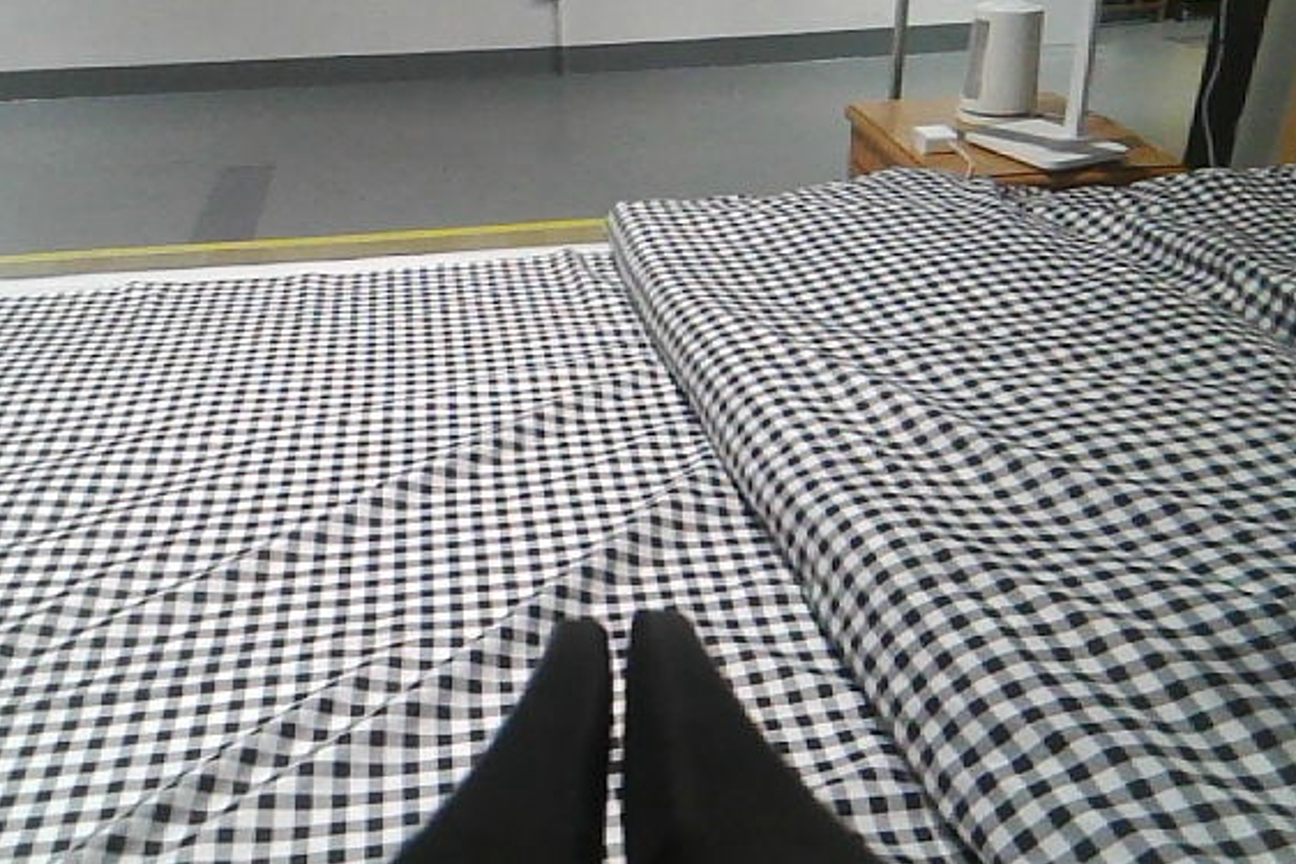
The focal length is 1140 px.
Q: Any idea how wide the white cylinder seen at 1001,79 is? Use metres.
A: About 0.11 m
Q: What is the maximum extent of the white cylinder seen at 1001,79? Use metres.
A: About 0.18 m
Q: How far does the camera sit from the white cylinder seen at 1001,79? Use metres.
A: About 1.96 m
